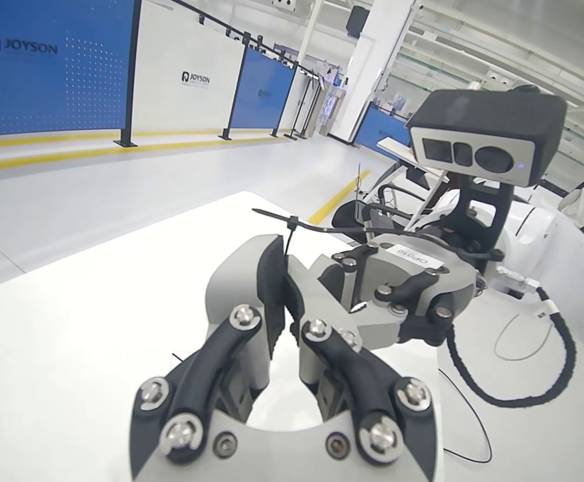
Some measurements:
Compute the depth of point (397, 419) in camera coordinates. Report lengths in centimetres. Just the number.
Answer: 6.6
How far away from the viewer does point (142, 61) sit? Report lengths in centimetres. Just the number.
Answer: 199.4
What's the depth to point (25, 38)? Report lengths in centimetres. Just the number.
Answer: 133.2
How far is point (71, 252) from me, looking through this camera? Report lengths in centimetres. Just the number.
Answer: 114.1
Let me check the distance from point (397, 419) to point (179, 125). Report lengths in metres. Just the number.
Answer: 3.042
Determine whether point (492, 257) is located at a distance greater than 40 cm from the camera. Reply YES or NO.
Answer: NO
